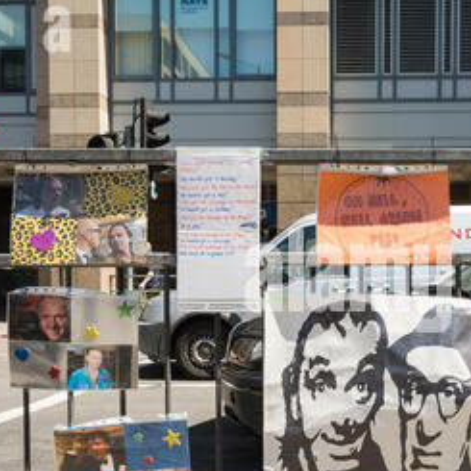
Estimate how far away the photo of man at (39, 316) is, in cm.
341.6
